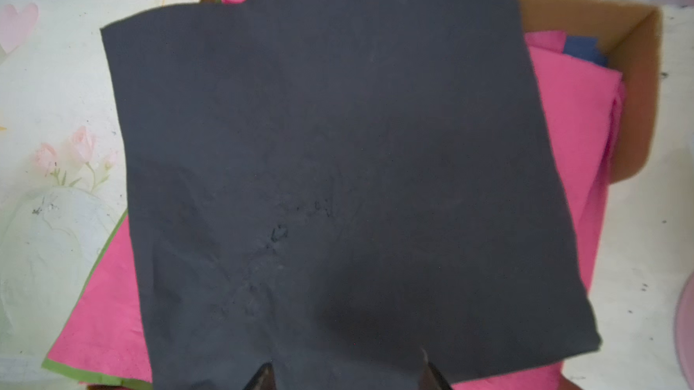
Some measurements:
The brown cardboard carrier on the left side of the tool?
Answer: No.
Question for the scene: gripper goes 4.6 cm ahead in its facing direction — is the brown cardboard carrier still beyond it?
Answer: Yes.
